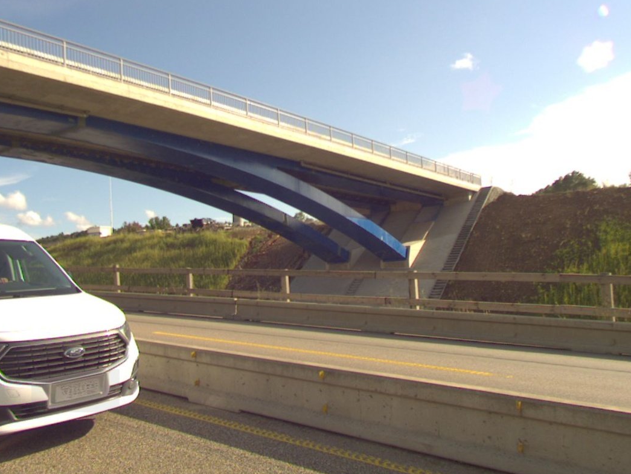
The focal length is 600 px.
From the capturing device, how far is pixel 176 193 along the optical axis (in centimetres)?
3612

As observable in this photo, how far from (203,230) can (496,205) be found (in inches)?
1337

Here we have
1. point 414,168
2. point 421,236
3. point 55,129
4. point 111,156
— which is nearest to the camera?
point 55,129

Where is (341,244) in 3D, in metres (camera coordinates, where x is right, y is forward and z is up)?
(2.20, 54.61, -0.64)

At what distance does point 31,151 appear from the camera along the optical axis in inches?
1052

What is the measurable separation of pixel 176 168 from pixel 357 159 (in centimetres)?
1080

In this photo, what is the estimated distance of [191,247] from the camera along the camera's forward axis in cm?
6616

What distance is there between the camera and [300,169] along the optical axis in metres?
36.0

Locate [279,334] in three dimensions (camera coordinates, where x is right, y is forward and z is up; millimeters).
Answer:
(-719, 11821, -1856)

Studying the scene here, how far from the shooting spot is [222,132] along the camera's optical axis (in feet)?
92.3

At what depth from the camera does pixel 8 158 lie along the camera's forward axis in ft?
90.8

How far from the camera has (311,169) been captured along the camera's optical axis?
120 ft

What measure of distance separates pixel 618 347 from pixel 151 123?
20.3 m

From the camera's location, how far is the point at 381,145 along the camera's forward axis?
39.9 meters

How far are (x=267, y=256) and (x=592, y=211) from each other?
27.3 meters

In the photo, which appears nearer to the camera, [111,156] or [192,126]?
[192,126]

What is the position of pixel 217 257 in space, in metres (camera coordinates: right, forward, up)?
(-10.02, 60.22, -2.07)

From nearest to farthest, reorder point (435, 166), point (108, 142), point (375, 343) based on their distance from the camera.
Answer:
point (375, 343) → point (108, 142) → point (435, 166)

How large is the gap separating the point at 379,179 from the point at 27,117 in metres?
26.8

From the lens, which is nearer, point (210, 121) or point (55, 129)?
point (55, 129)

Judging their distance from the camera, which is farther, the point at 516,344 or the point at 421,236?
the point at 421,236

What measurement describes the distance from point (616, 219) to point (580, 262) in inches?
221

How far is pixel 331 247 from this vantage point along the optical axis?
4785 cm
